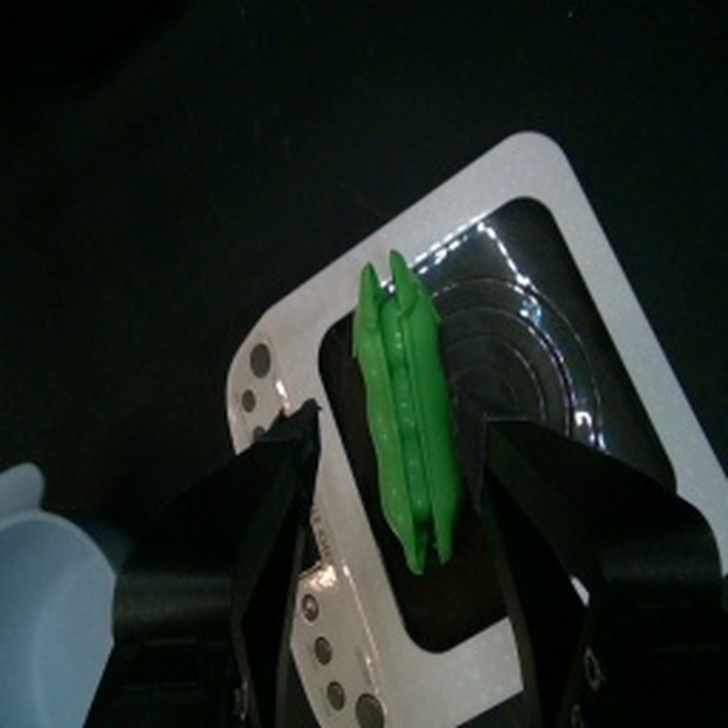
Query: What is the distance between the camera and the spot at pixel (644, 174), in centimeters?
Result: Roughly 19.9 cm
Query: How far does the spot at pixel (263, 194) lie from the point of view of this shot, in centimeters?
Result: Roughly 25.0 cm
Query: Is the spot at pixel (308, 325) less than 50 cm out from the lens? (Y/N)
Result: Y
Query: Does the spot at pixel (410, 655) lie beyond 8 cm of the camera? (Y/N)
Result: Y
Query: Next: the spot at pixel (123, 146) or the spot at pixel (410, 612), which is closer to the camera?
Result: The spot at pixel (410, 612)
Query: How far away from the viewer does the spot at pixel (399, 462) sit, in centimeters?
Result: Roughly 17.0 cm
